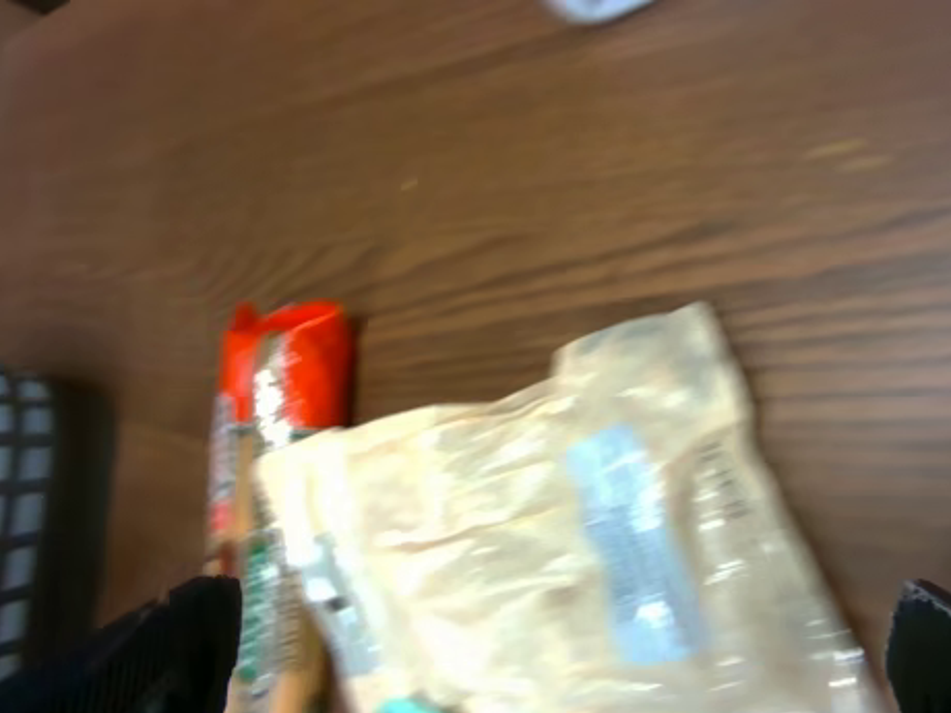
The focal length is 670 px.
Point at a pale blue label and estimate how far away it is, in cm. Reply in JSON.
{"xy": [652, 592], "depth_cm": 22.1}
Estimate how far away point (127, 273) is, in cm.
51.1
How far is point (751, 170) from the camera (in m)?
0.250
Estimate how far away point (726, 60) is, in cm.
25.9
